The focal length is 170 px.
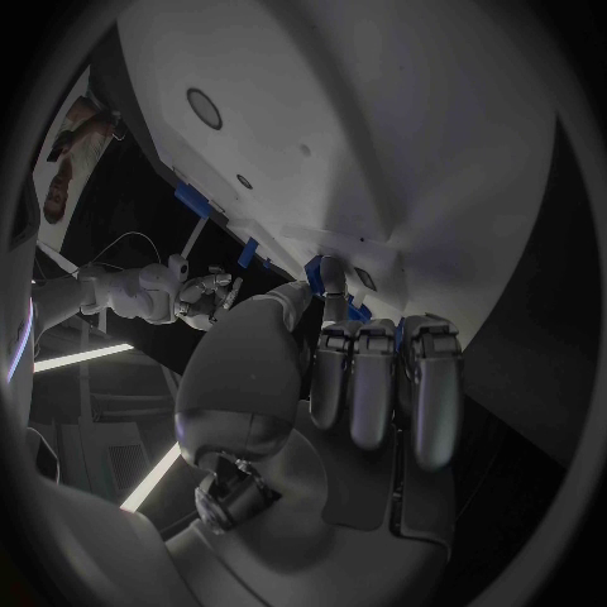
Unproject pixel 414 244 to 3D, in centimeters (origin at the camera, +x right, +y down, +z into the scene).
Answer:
(4.8, -2.1, 6.5)

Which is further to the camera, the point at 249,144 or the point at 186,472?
the point at 186,472

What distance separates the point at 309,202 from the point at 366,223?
0.099 ft

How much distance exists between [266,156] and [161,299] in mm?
369

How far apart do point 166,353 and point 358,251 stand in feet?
5.462

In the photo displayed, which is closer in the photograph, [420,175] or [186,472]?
[420,175]

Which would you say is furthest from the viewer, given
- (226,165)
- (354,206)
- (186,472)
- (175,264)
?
(186,472)

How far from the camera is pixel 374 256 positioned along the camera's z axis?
0.278 ft

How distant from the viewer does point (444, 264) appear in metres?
0.059

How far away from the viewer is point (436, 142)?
0.027 metres

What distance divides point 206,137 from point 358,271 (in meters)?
0.114

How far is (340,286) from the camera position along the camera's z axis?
0.123 metres

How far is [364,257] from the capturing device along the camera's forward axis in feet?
0.292

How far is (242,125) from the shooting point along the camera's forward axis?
0.052 metres

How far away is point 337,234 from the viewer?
0.106 meters

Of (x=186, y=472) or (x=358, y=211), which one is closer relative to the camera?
(x=358, y=211)

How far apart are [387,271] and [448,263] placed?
0.031 metres

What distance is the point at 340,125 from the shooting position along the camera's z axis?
0.114 ft

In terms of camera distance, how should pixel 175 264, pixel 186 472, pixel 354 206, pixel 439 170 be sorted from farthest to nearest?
pixel 186 472
pixel 175 264
pixel 354 206
pixel 439 170

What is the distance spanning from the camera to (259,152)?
6.2 centimetres

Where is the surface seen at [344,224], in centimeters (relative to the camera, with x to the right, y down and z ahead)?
(1.8, -3.0, 7.4)

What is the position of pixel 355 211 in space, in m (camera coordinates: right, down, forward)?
(0.020, -0.029, 0.061)
